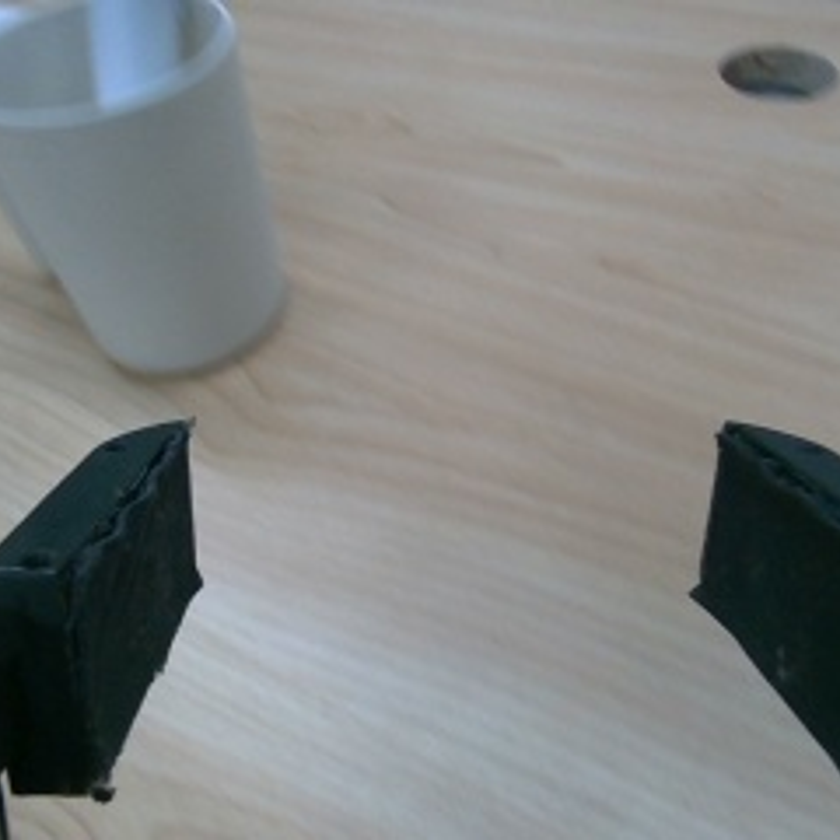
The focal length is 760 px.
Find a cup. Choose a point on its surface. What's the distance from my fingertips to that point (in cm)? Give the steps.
Where the fingertips would meet: pixel (443, 463), depth ≈ 11.2 cm
Cup: pixel (120, 176), depth ≈ 19.6 cm
Ahead = object depth − fingertip depth = 19.6 − 11.2 = 8.4 cm
Right of the fingertips ≈ -7.7 cm
Down from the fingertips ≈ -6.9 cm
Straight-line distance = √(ahead² + right² + down²) = √(8.4² + (-7.7)² + (-6.9)²) = 13.3 cm
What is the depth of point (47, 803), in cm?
17.4
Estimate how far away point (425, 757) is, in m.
0.173
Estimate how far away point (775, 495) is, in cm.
8.5
